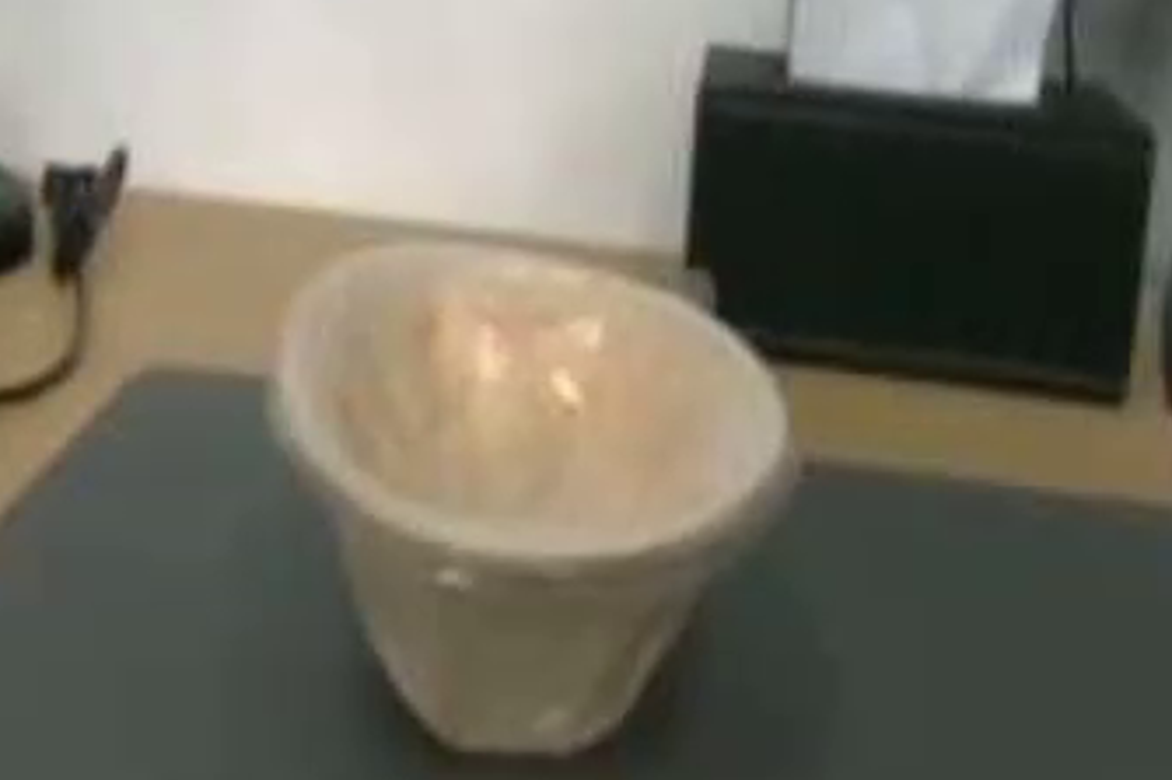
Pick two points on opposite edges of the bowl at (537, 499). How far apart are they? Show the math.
Actual size ≈ 14.6 cm
Edges: (285, 318), (691, 611)
Apparent size = sqrt((691 - 285)^2 + (611 - 318)^2) = 501 px
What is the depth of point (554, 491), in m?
0.559
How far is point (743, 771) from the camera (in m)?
0.479
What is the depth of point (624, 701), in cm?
46.9
